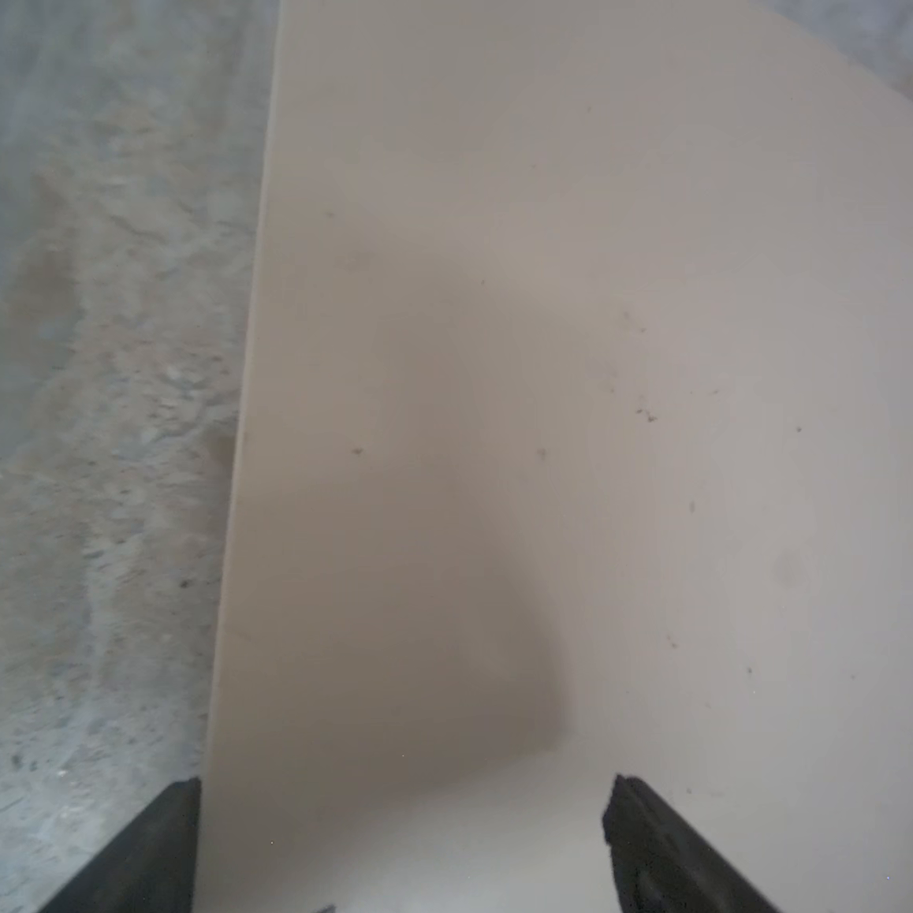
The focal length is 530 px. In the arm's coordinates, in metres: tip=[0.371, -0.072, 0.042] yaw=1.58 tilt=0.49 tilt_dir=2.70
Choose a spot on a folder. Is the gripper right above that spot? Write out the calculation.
Folder: at (620, 427)
Where the gripper would land: (392, 766)
Gap right in the picture ≈ 0.051 m
Gap up in the picture ≈ 0.064 m
Picture right, in the arm's axes = (cos(yaw), sin(yaw)) = (cos(1.58), sin(1.58)) = (-0.009, 1.000)
Picture up, in the arm's axes = (-sin(yaw), cos(yaw)) = (-1.000, -0.009)
Move = gap right × picture right + gap up × picture up = 0.051 × (-0.009, 1.000) + 0.064 × (-1.000, -0.009) = (-0.064, 0.050) m
Target = tip + move = (0.371, -0.072) + (-0.064, 0.050) = (0.307, -0.022) m
Length of the move = √((-0.064)² + 0.050²) = 0.081 m
Lined up (within 0.02 m)? 0.081 ≥ 0.02, so no
